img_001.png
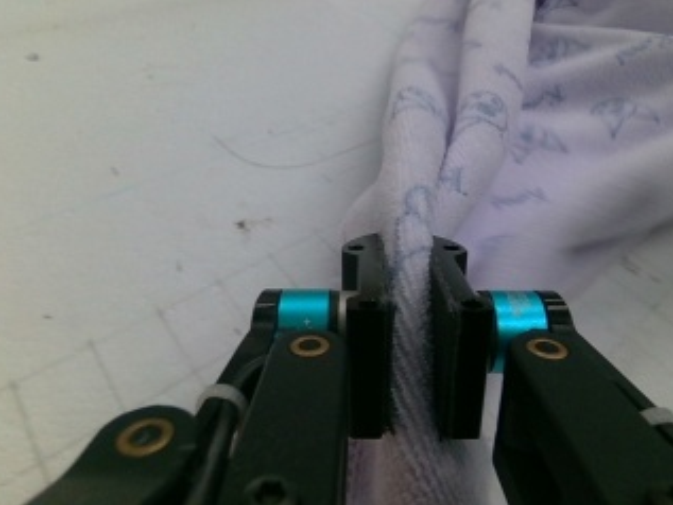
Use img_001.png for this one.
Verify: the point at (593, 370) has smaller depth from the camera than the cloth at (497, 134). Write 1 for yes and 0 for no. 1
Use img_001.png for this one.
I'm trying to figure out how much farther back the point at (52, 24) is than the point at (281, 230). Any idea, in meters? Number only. 0.08
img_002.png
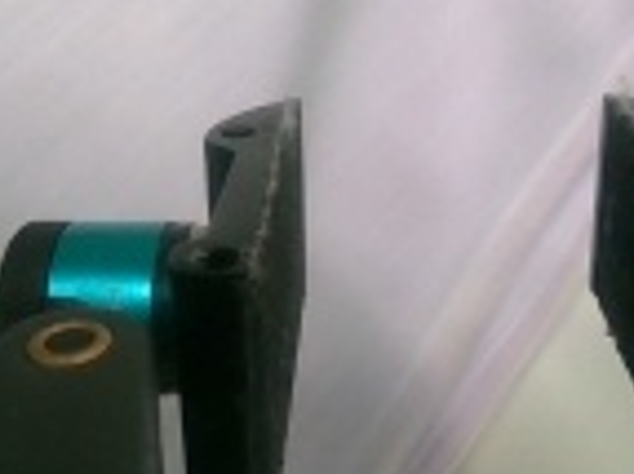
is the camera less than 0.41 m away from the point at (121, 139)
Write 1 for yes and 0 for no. 1
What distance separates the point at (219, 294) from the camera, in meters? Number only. 0.08
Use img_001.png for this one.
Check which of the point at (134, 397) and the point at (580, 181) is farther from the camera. point at (580, 181)
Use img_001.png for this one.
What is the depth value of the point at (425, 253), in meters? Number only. 0.10
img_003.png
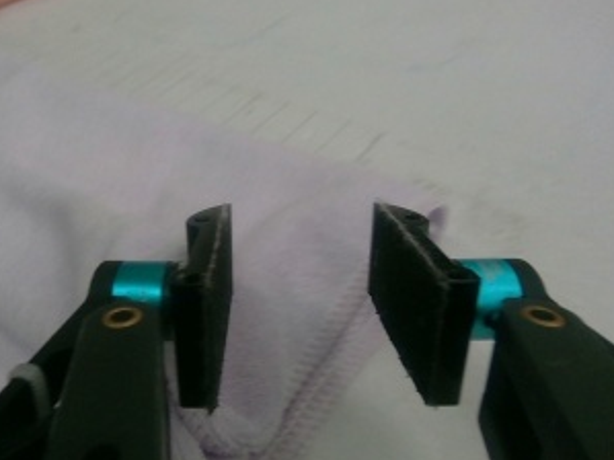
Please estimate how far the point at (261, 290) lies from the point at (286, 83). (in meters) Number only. 0.17
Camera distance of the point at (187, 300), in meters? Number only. 0.07
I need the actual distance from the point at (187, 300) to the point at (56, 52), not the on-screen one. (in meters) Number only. 0.36
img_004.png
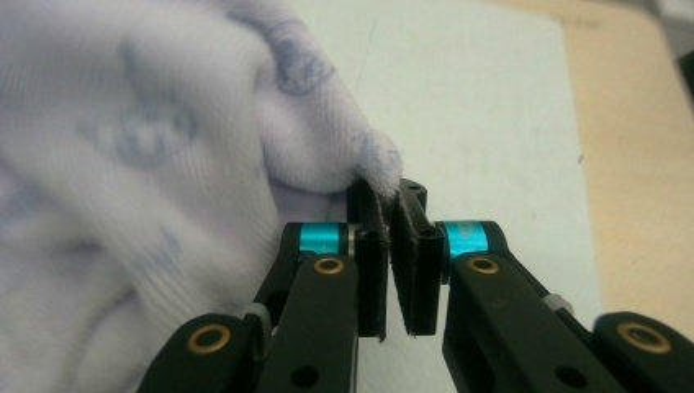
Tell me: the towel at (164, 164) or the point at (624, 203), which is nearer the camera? towel at (164, 164)
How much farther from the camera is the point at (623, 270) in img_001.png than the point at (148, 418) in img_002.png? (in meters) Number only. 0.10
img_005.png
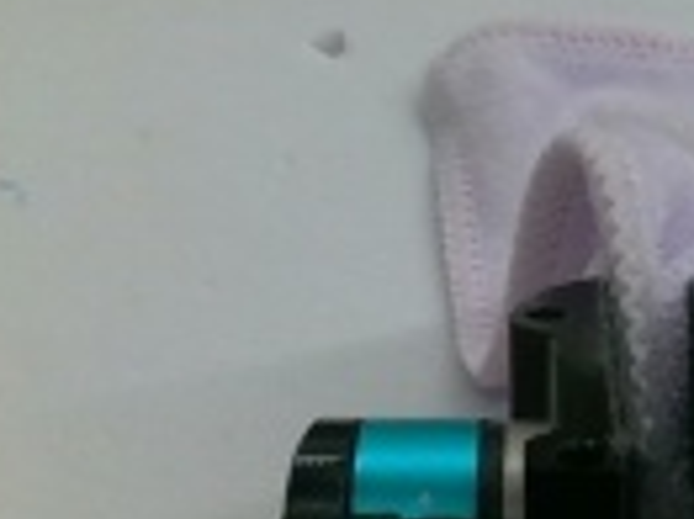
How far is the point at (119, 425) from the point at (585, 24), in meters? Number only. 0.11
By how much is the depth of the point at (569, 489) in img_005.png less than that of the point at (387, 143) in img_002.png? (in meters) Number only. 0.10
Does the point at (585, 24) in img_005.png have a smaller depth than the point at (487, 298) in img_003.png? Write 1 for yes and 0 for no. 0
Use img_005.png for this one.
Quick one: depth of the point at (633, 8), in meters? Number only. 0.21
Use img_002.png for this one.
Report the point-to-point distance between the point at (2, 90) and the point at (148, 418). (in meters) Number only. 0.14
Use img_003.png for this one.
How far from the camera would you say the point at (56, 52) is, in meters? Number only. 0.34
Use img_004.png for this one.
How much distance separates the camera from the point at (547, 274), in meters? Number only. 0.15
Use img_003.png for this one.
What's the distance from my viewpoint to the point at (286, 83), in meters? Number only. 0.28
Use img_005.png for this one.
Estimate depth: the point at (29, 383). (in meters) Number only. 0.16
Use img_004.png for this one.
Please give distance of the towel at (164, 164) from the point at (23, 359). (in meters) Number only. 0.07
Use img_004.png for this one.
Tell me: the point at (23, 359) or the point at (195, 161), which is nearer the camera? point at (23, 359)
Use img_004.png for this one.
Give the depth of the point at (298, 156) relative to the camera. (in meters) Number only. 0.14
